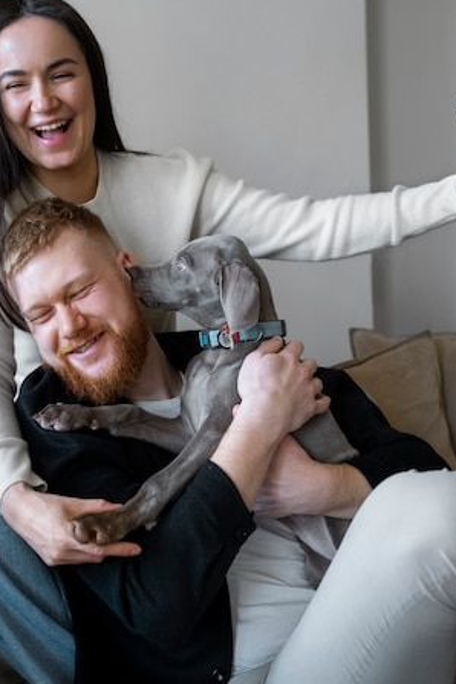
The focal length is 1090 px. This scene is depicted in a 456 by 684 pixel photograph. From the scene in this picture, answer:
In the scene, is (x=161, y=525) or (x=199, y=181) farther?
(x=199, y=181)

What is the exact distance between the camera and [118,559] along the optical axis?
1484mm

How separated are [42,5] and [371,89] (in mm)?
1658

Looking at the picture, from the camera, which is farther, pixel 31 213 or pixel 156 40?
pixel 156 40

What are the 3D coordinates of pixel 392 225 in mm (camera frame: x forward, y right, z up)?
(2062, 308, 218)

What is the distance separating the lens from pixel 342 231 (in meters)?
2.10

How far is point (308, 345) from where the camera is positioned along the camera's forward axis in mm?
3202

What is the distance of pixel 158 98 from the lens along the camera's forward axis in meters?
2.90

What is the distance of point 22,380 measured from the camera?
6.54ft

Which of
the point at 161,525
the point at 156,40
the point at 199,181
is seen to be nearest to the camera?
the point at 161,525

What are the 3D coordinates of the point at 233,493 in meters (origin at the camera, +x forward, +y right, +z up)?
(1.51, 0.01, -0.21)

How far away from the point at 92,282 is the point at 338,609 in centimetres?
66

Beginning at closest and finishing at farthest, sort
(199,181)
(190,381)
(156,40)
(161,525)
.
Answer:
(161,525) → (190,381) → (199,181) → (156,40)

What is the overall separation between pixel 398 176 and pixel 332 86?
498 mm

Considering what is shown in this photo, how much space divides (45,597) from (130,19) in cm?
168

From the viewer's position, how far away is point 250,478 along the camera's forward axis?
1.55 m

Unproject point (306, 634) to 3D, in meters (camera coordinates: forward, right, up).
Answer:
(1.39, 0.10, -0.37)

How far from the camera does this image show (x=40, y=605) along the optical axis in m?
1.66

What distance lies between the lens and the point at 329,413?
179cm

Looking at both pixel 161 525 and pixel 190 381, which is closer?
pixel 161 525

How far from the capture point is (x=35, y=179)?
2037 mm

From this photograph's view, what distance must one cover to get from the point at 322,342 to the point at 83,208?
1503 millimetres

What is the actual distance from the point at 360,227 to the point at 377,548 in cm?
91
